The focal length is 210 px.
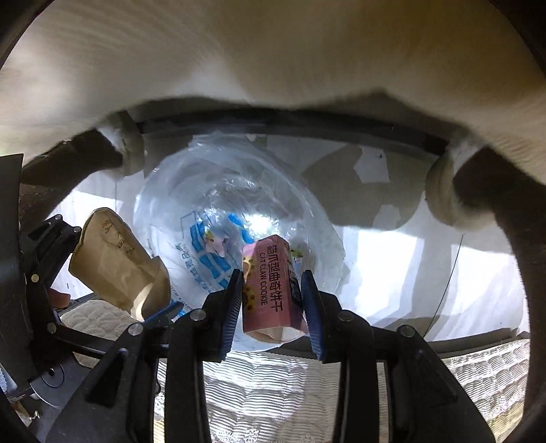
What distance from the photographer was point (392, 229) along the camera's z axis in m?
0.293

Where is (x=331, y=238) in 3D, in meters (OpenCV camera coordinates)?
(0.051, 0.010, 0.169)

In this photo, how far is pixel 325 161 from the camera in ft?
0.979

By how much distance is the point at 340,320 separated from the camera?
74 mm

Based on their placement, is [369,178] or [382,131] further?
[369,178]

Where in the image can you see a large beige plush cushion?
(273, 51)

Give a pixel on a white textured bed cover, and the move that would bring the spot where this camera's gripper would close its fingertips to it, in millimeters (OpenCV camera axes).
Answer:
(273, 392), offset (3, 178, 80)

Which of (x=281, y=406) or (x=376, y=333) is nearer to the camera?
(x=376, y=333)

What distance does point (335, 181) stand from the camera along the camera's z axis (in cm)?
30.1

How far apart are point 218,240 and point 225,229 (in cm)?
2.2

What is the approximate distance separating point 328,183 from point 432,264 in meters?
0.240

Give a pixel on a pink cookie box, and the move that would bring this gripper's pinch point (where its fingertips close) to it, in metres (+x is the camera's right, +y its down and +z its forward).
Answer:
(270, 286), offset (-0.001, -0.005, -0.021)

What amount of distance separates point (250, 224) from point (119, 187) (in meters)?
0.377

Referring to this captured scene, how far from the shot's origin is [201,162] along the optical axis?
219 mm

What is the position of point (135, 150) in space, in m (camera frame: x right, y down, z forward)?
(-0.204, -0.116, 0.256)

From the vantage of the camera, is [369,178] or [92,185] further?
[92,185]

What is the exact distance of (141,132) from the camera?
0.262 m

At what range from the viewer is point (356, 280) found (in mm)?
322

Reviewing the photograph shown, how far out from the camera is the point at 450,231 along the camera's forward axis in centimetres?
26.5

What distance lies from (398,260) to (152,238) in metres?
0.376
